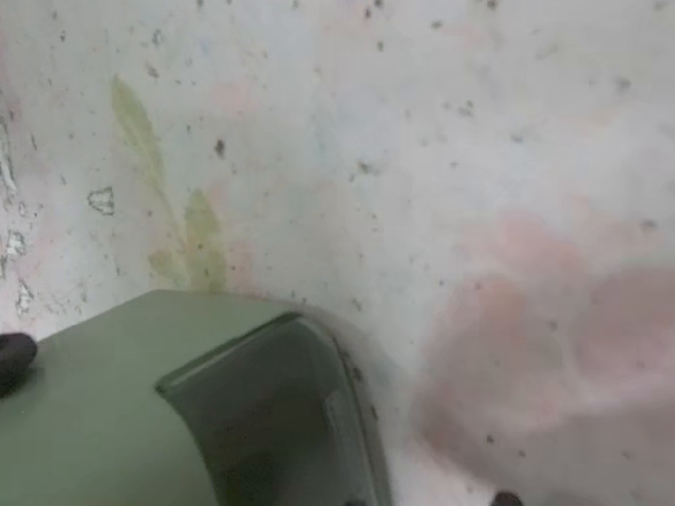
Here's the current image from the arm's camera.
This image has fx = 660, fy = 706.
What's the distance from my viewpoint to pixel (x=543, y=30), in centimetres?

Somewhere near 7.5 centimeters.

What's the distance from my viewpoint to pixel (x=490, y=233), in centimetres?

Somewhere near 9.1 centimeters.

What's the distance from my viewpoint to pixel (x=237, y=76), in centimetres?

Somewhere near 12.1 centimeters.

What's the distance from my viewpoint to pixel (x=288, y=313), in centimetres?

Somewhere near 12.5 centimeters.

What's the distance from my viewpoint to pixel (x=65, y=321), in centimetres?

Somewhere near 21.8 centimeters.

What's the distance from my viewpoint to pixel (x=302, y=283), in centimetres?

Somewhere near 12.6 centimeters.

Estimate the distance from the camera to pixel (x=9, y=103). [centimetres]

Roughly 20.0 centimeters from the viewpoint.

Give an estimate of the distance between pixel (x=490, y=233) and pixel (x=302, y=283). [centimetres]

I'd say 4.5 centimeters.

